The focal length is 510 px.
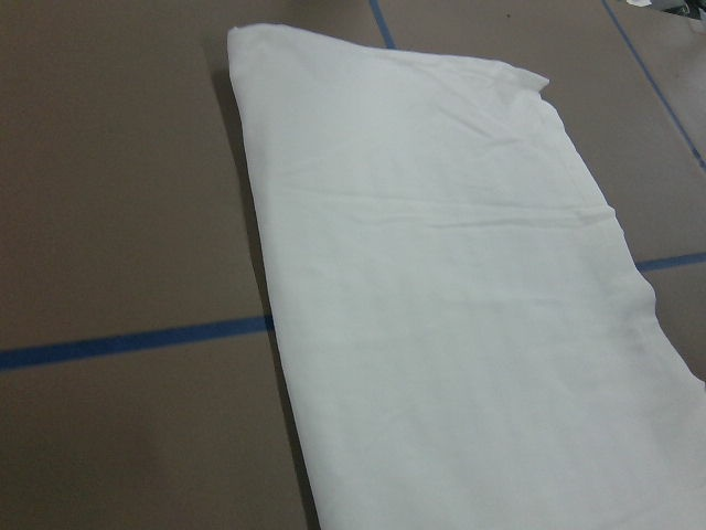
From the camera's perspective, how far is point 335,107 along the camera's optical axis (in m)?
0.40

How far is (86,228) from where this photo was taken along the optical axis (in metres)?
0.28

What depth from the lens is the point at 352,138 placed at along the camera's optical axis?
396 millimetres

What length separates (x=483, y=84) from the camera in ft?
1.63

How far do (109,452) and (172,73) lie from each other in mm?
250

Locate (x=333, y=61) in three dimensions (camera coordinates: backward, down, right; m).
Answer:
(-0.426, -0.171, -0.016)

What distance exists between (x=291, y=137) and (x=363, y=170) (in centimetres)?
5.8

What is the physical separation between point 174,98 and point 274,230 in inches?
4.52

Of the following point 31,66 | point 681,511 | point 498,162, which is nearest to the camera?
point 31,66

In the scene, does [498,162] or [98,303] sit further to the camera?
[498,162]

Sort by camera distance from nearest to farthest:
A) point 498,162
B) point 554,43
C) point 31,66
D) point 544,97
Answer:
point 31,66, point 498,162, point 544,97, point 554,43

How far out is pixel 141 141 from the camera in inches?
12.68

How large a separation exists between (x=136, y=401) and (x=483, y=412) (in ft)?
0.68

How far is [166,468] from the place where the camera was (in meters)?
0.25

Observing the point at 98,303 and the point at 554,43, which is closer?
the point at 98,303

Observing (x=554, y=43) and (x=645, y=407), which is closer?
(x=645, y=407)

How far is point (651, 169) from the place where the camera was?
556 mm

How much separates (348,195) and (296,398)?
0.496 feet

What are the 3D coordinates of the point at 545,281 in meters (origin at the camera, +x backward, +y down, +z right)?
(-0.407, 0.010, 0.152)

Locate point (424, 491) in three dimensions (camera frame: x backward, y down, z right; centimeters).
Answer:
(-29.0, 12.7, 4.0)

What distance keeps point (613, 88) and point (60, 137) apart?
22.93 inches

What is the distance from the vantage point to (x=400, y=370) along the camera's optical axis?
321mm

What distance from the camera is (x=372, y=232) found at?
362 mm
